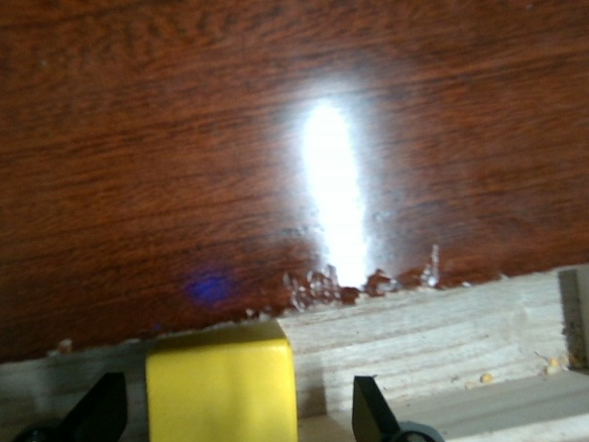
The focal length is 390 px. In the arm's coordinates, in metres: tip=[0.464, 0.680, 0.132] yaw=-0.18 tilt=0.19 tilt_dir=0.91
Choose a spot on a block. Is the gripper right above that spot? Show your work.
Block: pixel (222, 413)
Where the gripper would land: (243, 385)
Error right in the image: about -0.007 m
Error up in the image: about 0.001 m
Image right, in the arm's axes = (cos(yaw), sin(yaw)) = (cos(-0.18), sin(-0.18)) = (0.984, -0.179)
Image up, in the arm's axes = (-sin(yaw), cos(yaw)) = (0.179, 0.984)
Move = error right * image right + error up * image up = -0.007 * (0.984, -0.179) + 0.001 * (0.179, 0.984) = (-0.007, 0.002) m
Goal = tip + move = (0.464, 0.680) + (-0.007, 0.002) = (0.457, 0.682) m
Distance to move = sqrt((-0.007)^2 + 0.002^2) = 0.007 m
Lined up (within 0.02 m)? 0.007 < 0.02, so yes
